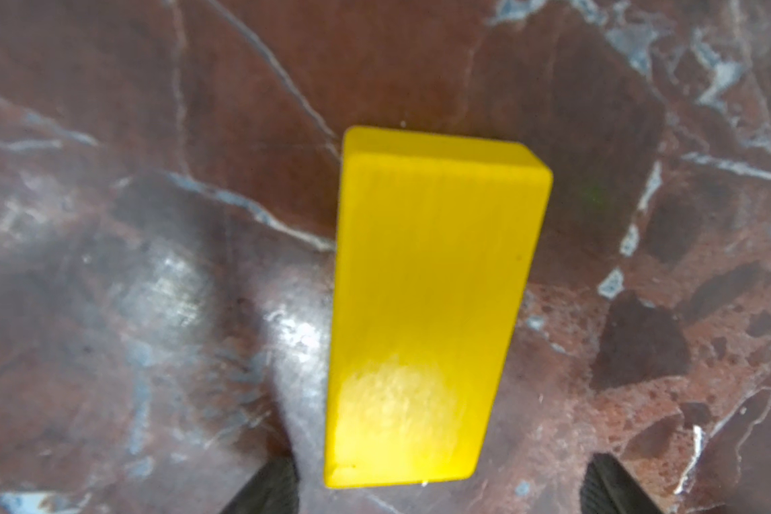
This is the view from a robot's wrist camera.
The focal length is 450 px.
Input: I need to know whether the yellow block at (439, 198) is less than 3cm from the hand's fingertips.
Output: nope
